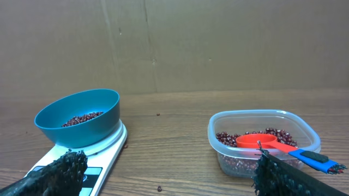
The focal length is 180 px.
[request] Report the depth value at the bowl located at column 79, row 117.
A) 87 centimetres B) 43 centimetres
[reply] B) 43 centimetres
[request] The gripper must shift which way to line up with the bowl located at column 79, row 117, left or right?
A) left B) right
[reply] A) left
